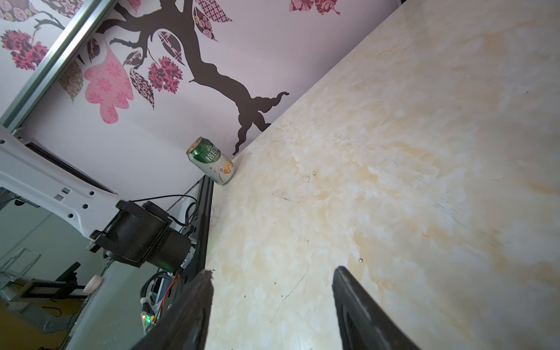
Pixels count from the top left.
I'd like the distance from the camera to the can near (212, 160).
approximately 0.466 m

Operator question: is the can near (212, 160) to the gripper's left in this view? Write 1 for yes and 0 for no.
1

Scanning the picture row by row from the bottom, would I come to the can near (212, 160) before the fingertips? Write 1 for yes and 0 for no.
0

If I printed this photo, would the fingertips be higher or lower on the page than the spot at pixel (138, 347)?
higher

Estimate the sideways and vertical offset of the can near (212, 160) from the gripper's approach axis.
0.136 m to the left, 0.112 m down

